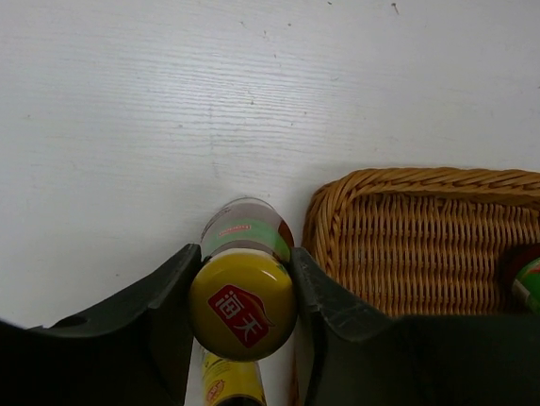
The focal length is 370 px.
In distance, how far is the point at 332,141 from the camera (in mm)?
304

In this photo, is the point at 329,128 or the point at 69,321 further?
the point at 329,128

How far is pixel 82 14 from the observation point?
264mm

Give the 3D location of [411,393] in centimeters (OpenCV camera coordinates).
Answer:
(1.4, 1.9, 3.6)

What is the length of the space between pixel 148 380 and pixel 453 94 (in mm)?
329

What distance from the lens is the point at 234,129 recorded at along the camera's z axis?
0.290m

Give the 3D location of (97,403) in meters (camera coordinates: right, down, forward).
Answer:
(-0.029, 0.034, 0.060)

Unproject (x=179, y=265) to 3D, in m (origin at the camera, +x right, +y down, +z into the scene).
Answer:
(-0.029, 0.020, 0.117)

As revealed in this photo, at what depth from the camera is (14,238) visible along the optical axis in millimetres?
267

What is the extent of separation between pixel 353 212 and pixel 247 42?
157 mm

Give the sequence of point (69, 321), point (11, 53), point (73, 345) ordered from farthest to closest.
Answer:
point (11, 53) > point (69, 321) > point (73, 345)

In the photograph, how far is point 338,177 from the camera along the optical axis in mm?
308

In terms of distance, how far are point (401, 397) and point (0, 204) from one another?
31.0 centimetres

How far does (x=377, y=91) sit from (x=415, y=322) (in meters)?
0.301

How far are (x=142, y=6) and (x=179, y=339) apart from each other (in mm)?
256

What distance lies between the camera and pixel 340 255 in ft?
0.993

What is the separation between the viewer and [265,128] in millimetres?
294

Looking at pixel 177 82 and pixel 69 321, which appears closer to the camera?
pixel 69 321

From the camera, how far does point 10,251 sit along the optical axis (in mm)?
267

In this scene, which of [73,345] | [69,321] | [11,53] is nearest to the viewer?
[73,345]

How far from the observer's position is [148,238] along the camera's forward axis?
0.284m

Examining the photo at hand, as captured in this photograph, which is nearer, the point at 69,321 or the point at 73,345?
the point at 73,345

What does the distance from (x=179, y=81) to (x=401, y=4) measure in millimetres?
191
